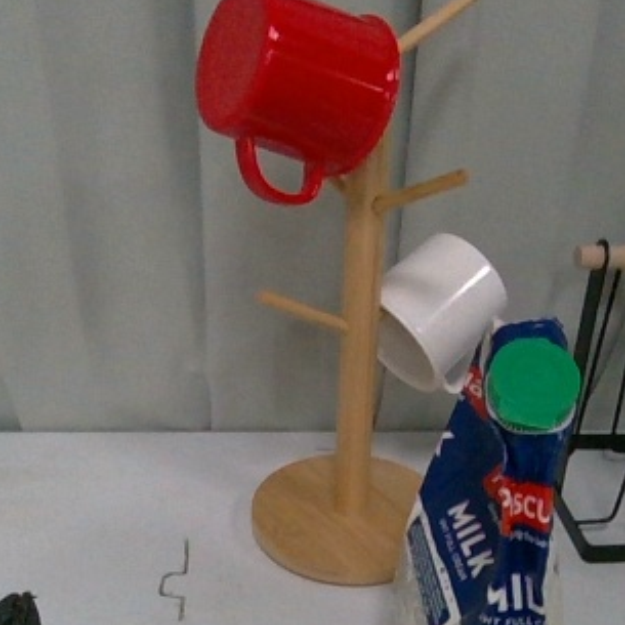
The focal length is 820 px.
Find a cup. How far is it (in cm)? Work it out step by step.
Location: (296, 78)
Opposite edges: (258, 194), (321, 4)
Span in pixels = √((321 - 258)² + (194 - 4)²) = 200 px
Real span ≈ 8.3 cm
Depth = focal length · real span / span in pixels = 820 · 8.3 / 200 = 34.0 cm
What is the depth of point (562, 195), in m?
0.499
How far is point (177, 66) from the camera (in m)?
0.464
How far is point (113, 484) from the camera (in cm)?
56.5
